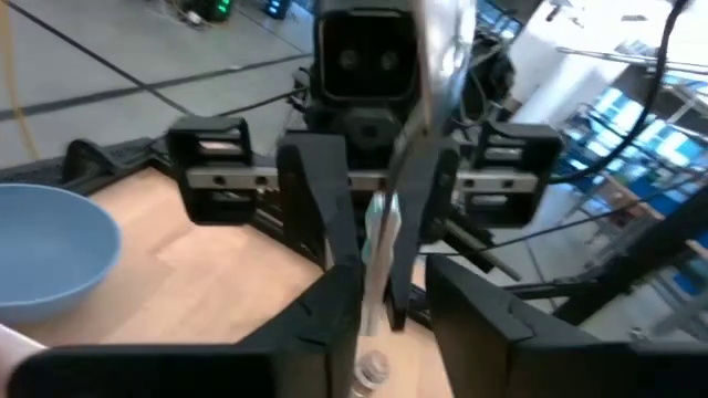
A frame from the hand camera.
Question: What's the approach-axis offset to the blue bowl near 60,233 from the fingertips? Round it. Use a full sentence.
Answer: Ignoring sideways offset, the blue bowl near 60,233 is ahead of the fingertips along the gripper's axis by 25 centimeters.

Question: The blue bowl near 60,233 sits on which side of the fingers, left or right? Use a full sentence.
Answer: To center on the blue bowl near 60,233, the arm must translate left.

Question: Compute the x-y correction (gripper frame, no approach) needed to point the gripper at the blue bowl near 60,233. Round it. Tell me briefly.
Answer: Move the gripper 33 centimeters left and 11 centimeters down.

